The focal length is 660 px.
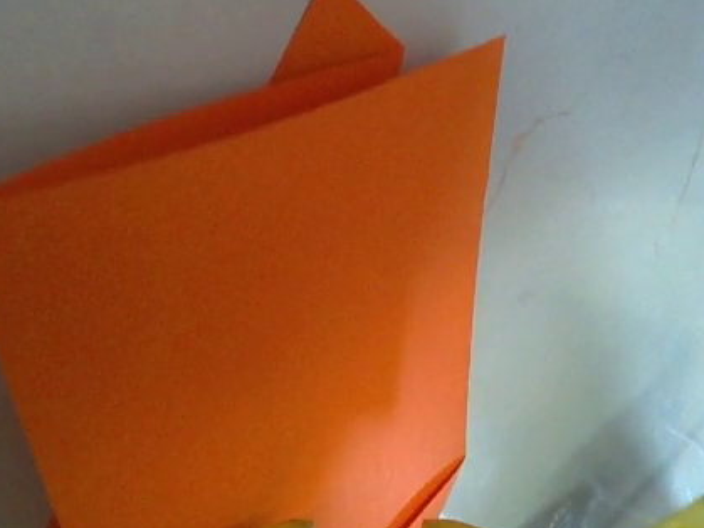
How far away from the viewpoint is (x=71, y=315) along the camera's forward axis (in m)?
0.077

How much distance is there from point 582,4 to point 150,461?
0.132 metres

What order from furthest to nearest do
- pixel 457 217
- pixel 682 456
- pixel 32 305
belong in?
pixel 682 456 → pixel 457 217 → pixel 32 305

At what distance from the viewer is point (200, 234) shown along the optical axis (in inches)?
3.40

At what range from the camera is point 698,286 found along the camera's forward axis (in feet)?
0.834

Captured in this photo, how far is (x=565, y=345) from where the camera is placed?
0.189 m

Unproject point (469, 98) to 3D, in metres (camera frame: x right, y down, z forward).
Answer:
(0.022, -0.031, 0.125)

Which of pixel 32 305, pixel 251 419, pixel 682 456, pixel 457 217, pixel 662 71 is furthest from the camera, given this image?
pixel 682 456

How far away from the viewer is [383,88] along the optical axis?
0.106 m

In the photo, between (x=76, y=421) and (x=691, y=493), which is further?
(x=691, y=493)

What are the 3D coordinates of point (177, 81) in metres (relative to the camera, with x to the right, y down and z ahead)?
(-0.023, -0.024, 0.090)

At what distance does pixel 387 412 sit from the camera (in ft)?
0.426

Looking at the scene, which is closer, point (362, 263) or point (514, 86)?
point (362, 263)

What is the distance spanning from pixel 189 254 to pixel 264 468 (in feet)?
0.134

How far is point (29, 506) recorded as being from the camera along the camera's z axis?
0.089 m

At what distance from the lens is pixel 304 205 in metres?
0.099

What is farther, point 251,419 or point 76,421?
point 251,419

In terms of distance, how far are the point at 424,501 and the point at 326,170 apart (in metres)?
0.088

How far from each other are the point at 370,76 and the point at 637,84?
0.332ft

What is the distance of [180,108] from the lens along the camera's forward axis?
0.300 ft

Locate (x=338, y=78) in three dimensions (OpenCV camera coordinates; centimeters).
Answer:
(-0.2, -2.9, 10.7)

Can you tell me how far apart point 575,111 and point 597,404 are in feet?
0.339

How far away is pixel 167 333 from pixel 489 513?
5.17 inches
